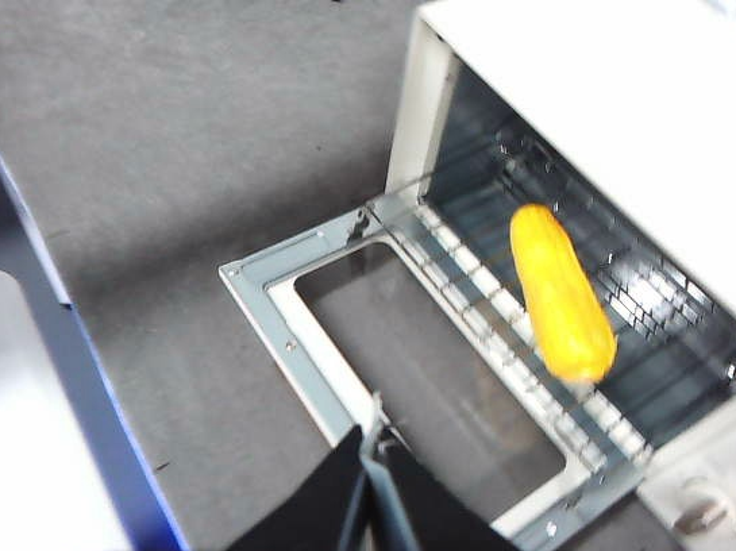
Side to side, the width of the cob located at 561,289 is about 4.2 centimeters.
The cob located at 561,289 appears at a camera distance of 37.9 centimeters.
